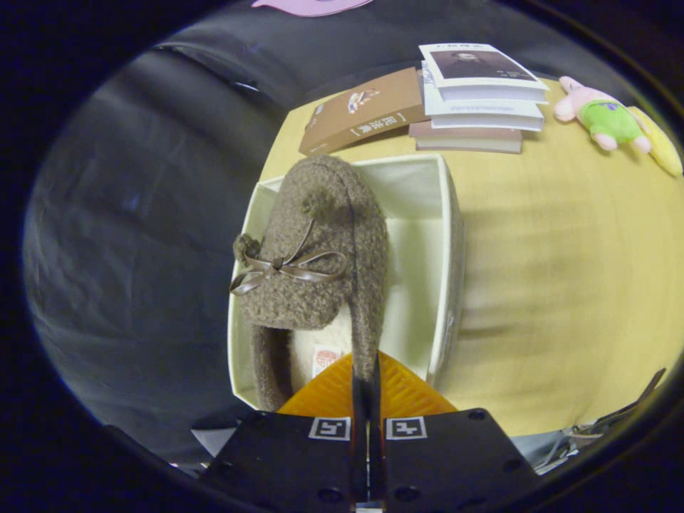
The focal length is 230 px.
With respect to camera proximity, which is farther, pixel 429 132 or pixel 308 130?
pixel 308 130

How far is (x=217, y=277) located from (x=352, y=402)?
66.7 cm

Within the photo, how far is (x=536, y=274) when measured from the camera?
21.0 centimetres

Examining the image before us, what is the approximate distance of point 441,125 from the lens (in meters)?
0.276

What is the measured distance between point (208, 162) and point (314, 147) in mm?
405

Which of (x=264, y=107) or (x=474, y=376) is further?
(x=264, y=107)

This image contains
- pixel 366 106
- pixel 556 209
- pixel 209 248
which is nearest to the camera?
pixel 556 209

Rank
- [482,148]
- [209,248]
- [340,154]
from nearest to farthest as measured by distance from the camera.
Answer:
[482,148]
[340,154]
[209,248]

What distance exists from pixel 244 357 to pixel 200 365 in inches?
20.43

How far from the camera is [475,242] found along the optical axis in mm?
264

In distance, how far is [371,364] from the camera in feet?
0.365

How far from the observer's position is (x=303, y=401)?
8.6cm

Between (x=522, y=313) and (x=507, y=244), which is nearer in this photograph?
(x=522, y=313)

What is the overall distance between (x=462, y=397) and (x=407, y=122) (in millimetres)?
472

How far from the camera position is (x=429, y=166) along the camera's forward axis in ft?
0.491

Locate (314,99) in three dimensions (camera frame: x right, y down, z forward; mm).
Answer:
(-126, -670, 678)

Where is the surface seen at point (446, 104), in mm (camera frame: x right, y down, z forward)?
(139, -255, 242)

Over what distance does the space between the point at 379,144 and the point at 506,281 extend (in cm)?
34.0

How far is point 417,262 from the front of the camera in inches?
10.98

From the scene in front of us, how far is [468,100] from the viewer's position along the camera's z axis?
8.76 inches

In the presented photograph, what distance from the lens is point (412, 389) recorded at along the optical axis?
0.298 ft

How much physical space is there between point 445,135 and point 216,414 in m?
1.033

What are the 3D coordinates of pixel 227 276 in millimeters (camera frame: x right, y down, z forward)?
(-353, 67, 657)
